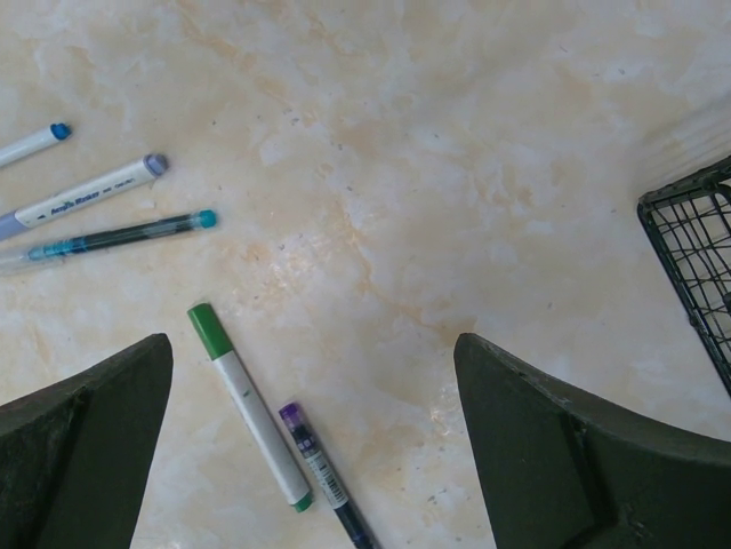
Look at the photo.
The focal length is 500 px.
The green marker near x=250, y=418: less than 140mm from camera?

nope

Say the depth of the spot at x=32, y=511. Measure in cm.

7.3cm

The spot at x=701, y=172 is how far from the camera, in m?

0.239m

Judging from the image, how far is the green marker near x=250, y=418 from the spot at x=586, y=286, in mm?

183mm

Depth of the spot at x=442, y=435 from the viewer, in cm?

25.8cm

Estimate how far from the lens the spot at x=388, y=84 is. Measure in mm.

256mm

